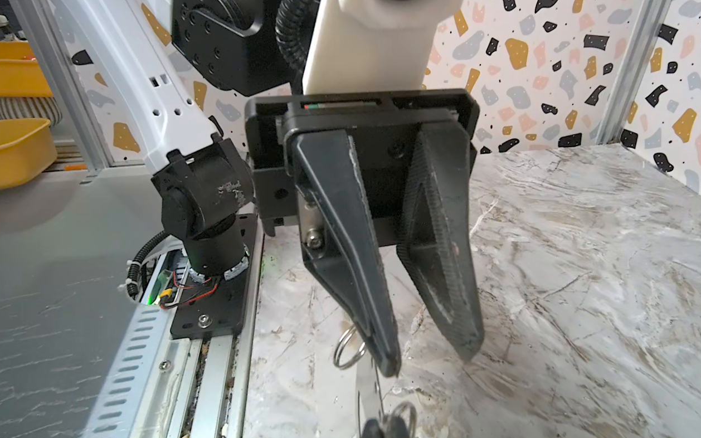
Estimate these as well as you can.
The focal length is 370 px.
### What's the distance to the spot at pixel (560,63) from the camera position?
0.707 metres

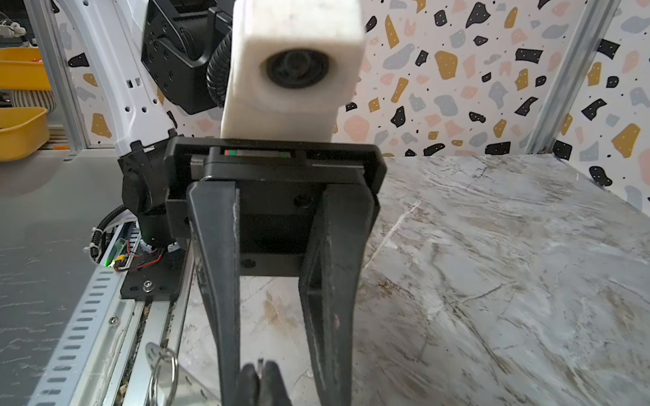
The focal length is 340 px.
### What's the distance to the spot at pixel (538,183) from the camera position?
0.706 metres

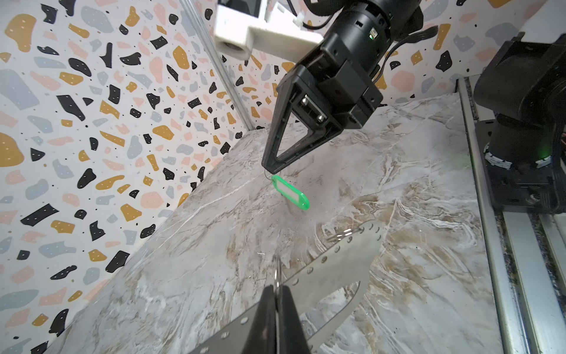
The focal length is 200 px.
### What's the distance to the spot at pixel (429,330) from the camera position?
0.211 metres

